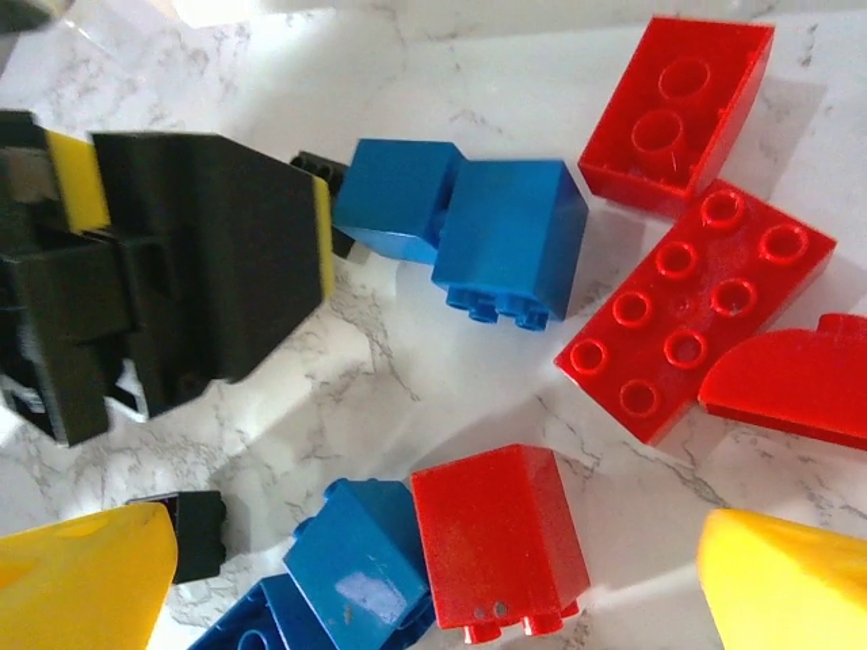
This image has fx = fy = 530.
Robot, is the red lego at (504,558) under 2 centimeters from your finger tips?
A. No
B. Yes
A.
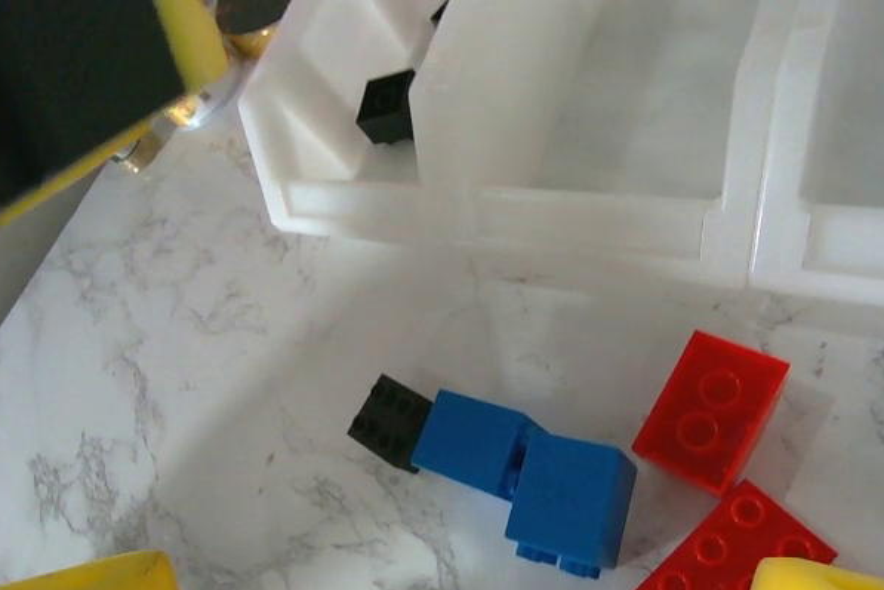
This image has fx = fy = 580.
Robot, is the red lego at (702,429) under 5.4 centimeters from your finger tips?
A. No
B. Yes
A.
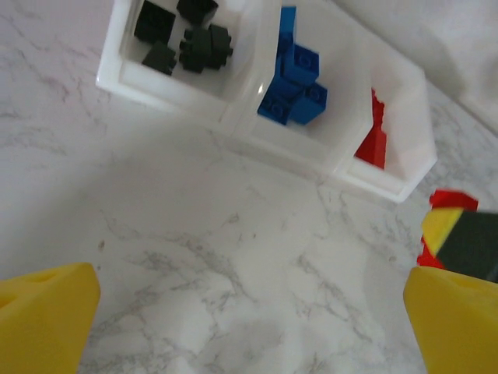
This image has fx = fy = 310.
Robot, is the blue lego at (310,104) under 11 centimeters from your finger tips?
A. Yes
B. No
B.
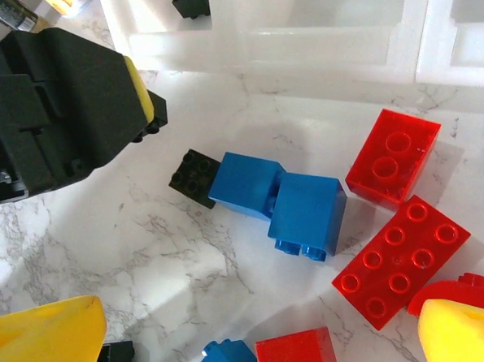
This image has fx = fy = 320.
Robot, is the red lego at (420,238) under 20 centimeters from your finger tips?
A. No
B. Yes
B.
